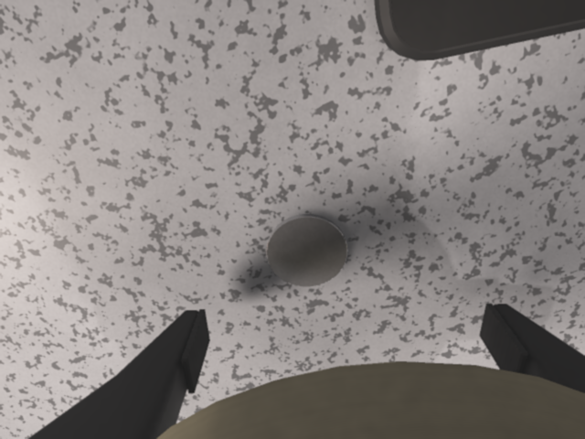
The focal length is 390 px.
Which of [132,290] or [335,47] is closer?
[335,47]

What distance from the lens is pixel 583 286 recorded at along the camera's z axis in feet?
0.376

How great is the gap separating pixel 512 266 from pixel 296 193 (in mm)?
66

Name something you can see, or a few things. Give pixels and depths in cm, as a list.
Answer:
- coin (306,250): 10.7 cm

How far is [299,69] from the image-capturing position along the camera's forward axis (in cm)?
8.8

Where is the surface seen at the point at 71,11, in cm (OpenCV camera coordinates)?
(-4.8, -4.5, 8.3)

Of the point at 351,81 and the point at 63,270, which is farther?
the point at 63,270

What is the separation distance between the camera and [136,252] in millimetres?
109

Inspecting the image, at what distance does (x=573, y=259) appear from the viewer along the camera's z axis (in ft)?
0.362

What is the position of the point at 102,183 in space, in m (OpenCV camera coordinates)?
(-0.049, -0.009, 0.100)

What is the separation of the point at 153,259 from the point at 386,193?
0.067 m

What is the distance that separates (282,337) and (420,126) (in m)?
0.075

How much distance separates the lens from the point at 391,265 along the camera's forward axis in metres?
0.111

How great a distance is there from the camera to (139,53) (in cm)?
8.7

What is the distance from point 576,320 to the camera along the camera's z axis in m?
0.120

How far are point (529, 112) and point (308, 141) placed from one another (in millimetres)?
53

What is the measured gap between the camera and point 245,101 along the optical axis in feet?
0.300
